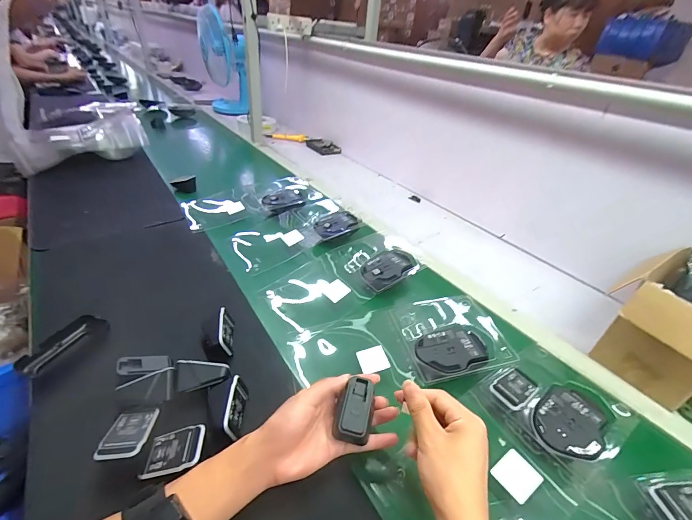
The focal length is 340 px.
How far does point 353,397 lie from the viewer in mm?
390

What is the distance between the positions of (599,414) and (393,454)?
0.281 meters

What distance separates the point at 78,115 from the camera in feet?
5.398

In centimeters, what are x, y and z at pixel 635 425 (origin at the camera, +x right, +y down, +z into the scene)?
(37.5, 21.5, 43.8)

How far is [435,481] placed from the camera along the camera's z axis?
293 mm

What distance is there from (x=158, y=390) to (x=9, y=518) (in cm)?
40.8

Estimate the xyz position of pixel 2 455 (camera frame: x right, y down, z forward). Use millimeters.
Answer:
(-616, 350, 606)

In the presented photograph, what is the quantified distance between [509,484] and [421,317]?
10.66 inches

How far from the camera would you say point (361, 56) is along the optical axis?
1.089 m

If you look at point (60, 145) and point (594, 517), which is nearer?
point (594, 517)

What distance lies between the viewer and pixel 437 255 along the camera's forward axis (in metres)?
0.829

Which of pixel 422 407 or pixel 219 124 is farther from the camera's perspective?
pixel 219 124

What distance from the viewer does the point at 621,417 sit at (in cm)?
44.8

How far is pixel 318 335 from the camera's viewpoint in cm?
60.4

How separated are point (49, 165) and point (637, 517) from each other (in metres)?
1.561

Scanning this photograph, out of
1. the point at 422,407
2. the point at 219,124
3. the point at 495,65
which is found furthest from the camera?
the point at 219,124

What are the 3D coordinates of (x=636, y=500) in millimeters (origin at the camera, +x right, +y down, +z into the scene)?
(319, 264, 372)

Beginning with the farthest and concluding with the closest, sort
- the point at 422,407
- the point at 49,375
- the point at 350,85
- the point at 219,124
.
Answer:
the point at 219,124, the point at 350,85, the point at 49,375, the point at 422,407

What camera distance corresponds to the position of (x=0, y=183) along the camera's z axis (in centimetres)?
152.4

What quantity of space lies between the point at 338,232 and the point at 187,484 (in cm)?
56.8

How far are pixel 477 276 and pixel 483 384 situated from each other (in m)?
0.348

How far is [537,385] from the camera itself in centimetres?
47.7
